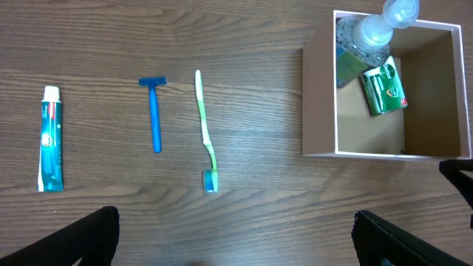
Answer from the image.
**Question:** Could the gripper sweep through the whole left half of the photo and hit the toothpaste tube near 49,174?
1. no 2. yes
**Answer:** 2

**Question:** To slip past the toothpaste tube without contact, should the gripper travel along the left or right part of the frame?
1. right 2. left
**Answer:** 1

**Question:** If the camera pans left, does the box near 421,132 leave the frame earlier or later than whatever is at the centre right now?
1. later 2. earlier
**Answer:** 2

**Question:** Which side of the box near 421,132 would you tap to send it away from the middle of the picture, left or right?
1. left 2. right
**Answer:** 1

